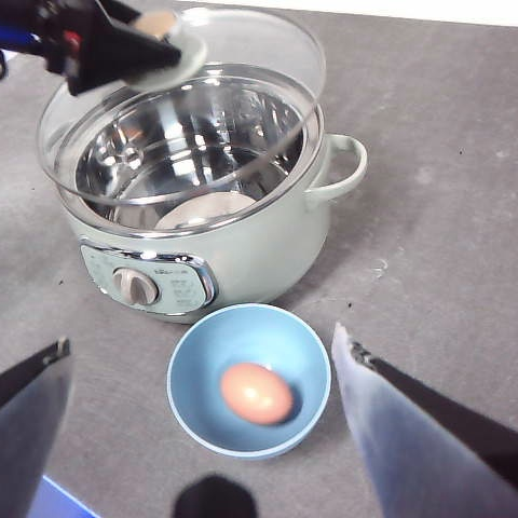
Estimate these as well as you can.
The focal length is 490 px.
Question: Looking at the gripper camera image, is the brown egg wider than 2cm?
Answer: Yes

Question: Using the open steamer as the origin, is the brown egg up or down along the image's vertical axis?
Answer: Down

